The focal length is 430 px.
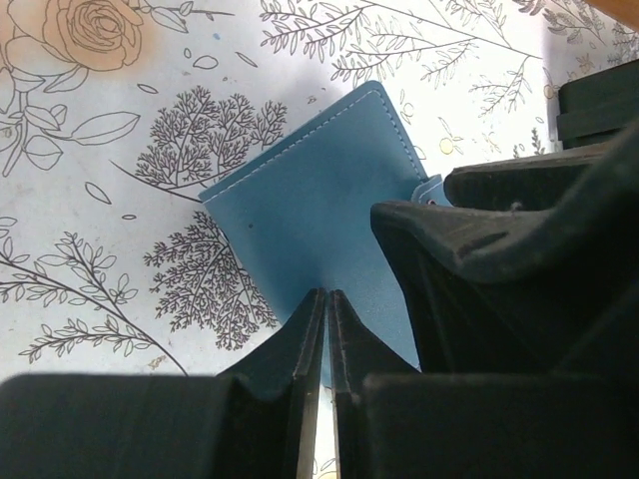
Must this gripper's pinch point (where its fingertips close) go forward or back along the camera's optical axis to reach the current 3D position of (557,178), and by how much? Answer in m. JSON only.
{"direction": "back", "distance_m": 0.047}

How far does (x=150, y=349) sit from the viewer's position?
140 mm

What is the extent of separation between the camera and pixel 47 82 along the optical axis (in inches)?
5.00

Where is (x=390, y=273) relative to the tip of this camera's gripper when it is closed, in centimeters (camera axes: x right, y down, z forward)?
(2.4, -0.8, 0.9)

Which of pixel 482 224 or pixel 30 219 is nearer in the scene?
pixel 482 224

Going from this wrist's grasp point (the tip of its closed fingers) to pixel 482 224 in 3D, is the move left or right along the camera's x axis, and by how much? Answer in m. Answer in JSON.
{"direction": "right", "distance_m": 0.028}

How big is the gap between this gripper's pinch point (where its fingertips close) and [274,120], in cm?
6.8

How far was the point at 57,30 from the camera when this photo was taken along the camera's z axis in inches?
5.05

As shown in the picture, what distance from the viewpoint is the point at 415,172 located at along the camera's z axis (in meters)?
0.162

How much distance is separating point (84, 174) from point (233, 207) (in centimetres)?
4.5

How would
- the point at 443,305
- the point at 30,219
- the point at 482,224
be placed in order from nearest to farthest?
the point at 482,224, the point at 443,305, the point at 30,219

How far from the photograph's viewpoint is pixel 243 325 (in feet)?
0.506

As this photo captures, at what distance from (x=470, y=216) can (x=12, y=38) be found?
13.4 cm

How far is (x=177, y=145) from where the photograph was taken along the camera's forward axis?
144mm

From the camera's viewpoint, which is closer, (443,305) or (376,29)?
(443,305)

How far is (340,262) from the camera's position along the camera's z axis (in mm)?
150

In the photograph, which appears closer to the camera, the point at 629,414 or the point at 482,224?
the point at 629,414

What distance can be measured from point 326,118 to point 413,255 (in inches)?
2.39

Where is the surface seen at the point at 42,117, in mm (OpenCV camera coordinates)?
(-80, -36, 126)

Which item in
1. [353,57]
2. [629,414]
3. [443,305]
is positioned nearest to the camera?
[629,414]

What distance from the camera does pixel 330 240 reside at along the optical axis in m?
0.149

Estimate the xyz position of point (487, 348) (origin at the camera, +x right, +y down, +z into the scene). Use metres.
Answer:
(0.036, 0.024, 0.091)

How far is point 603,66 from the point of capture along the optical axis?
265 millimetres

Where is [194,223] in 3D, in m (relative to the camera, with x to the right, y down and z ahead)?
(-0.042, -0.006, 0.147)

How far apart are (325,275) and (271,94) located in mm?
70

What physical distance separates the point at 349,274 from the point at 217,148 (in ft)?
0.210

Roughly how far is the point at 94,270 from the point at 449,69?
0.569 feet
